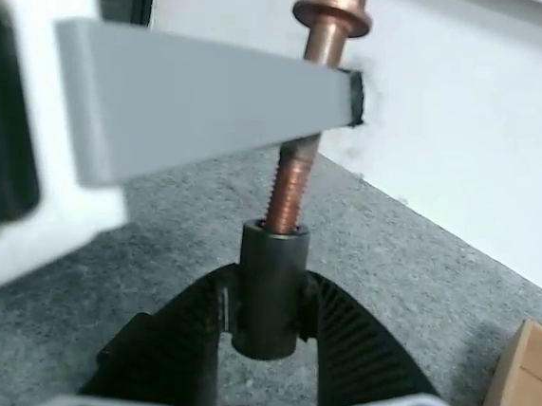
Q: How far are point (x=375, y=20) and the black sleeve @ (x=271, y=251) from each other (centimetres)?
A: My estimate is 43.7 centimetres.
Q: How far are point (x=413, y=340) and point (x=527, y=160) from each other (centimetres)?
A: My estimate is 22.4 centimetres.
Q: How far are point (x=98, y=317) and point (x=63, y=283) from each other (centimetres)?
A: My estimate is 3.7 centimetres.
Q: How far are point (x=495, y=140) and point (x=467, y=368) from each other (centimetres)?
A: My estimate is 23.2 centimetres.
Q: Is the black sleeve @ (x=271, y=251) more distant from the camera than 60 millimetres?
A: yes
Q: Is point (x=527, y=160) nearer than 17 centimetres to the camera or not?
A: no
